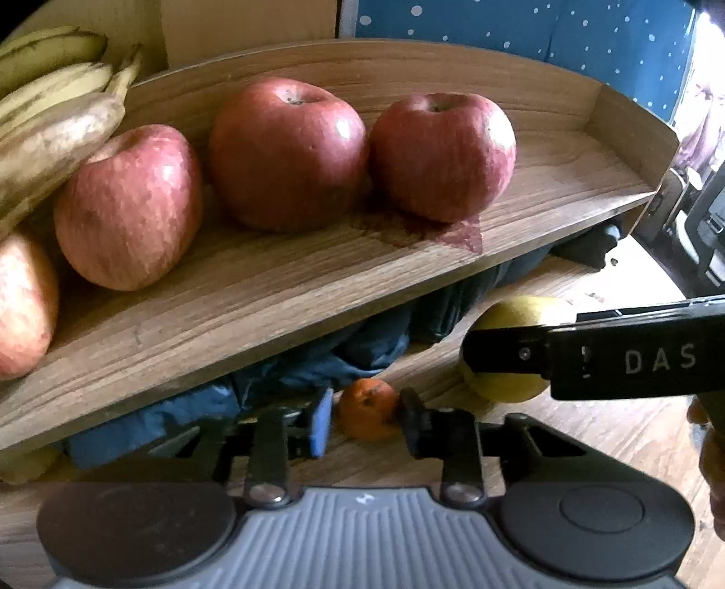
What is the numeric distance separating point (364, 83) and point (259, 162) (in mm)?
94

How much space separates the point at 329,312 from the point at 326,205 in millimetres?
42

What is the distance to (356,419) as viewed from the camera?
138 mm

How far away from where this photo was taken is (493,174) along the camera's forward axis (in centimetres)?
12.1

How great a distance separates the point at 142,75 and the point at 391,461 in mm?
224

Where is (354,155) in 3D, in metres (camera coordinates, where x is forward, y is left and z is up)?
(0.117, 0.004, 0.060)

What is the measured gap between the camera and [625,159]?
0.24 meters

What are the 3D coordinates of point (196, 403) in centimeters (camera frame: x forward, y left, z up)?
(11.8, 6.7, -3.6)

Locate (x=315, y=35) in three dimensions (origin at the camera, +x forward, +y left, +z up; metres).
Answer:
(0.130, 0.026, 0.146)

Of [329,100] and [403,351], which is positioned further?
[403,351]

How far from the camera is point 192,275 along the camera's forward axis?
0.12 m

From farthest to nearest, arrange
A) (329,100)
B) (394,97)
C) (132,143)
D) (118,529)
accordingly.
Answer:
(394,97) → (329,100) → (132,143) → (118,529)

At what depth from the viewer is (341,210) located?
13.4 cm

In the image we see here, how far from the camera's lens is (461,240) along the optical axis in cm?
14.9

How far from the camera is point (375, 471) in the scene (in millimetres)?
150

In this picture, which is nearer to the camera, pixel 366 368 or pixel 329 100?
pixel 329 100

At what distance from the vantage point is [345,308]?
0.12 metres

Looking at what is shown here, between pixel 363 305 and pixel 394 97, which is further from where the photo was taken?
pixel 394 97

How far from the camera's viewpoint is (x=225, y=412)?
5.07 inches

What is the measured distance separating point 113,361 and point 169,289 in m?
0.04

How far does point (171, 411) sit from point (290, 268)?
0.246ft

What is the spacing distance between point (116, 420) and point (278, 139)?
0.406 ft

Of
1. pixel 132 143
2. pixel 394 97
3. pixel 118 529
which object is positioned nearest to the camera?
pixel 118 529
